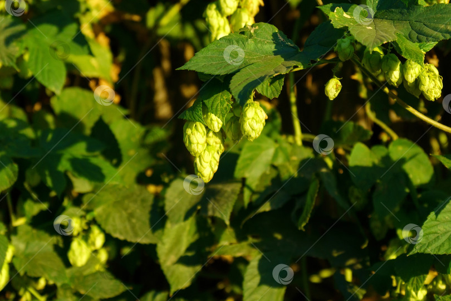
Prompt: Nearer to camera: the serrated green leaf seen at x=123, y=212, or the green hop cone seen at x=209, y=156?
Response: the green hop cone

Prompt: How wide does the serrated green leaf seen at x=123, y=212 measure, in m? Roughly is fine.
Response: 0.06m

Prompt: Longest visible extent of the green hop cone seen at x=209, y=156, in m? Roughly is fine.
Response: 0.04m

